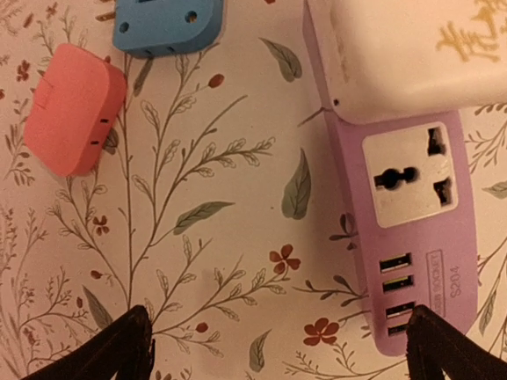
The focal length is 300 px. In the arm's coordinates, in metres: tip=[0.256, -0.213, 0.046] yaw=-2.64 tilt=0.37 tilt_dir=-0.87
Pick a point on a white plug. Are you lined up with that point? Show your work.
White plug: pixel (409, 162)
Where the gripper would land: (287, 274)
Error right in the image: about 0.046 m
Error up in the image: about 0.055 m
Image right, in the arm's axes = (cos(yaw), sin(yaw)) = (cos(-2.64), sin(-2.64)) = (-0.877, -0.481)
Image up, in the arm's axes = (-sin(yaw), cos(yaw)) = (0.481, -0.877)
Move = error right * image right + error up * image up = 0.046 * (-0.877, -0.481) + 0.055 * (0.481, -0.877) = (-0.014, -0.070) m
New position = tip + move = (0.256, -0.213) + (-0.014, -0.070) = (0.242, -0.283) m
Length of the move = sqrt((-0.014)^2 + (-0.070)^2) = 0.071 m
Lined up (within 0.02 m)? 0.071 >= 0.02, so no
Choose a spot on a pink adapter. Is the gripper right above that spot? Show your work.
Pink adapter: pixel (81, 91)
Where the gripper would land: (287, 274)
Error right in the image: about -0.102 m
Error up in the image: about 0.090 m
Image right, in the arm's axes = (cos(yaw), sin(yaw)) = (cos(-2.64), sin(-2.64)) = (-0.877, -0.481)
Image up, in the arm's axes = (-sin(yaw), cos(yaw)) = (0.481, -0.877)
Move = error right * image right + error up * image up = -0.102 * (-0.877, -0.481) + 0.090 * (0.481, -0.877) = (0.133, -0.030) m
New position = tip + move = (0.256, -0.213) + (0.133, -0.030) = (0.389, -0.243) m
Length of the move = sqrt(0.133^2 + (-0.030)^2) = 0.136 m
Lined up (within 0.02 m)? 0.136 >= 0.02, so no
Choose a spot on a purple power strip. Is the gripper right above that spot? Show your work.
Purple power strip: pixel (440, 241)
Where the gripper would land: (287, 274)
Error right in the image: about 0.061 m
Error up in the image: about 0.025 m
Image right, in the arm's axes = (cos(yaw), sin(yaw)) = (cos(-2.64), sin(-2.64)) = (-0.877, -0.481)
Image up, in the arm's axes = (-sin(yaw), cos(yaw)) = (0.481, -0.877)
Move = error right * image right + error up * image up = 0.061 * (-0.877, -0.481) + 0.025 * (0.481, -0.877) = (-0.041, -0.051) m
New position = tip + move = (0.256, -0.213) + (-0.041, -0.051) = (0.215, -0.264) m
Length of the move = sqrt((-0.041)^2 + (-0.051)^2) = 0.065 m
Lined up (within 0.02 m)? 0.065 >= 0.02, so no
